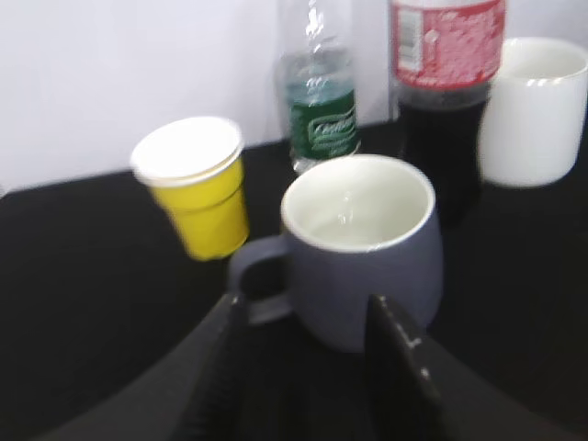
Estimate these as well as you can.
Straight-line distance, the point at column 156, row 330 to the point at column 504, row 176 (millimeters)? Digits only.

266

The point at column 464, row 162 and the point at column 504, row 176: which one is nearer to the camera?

point at column 464, row 162

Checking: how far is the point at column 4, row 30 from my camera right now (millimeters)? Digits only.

344

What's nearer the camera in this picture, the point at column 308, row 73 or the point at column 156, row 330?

point at column 156, row 330

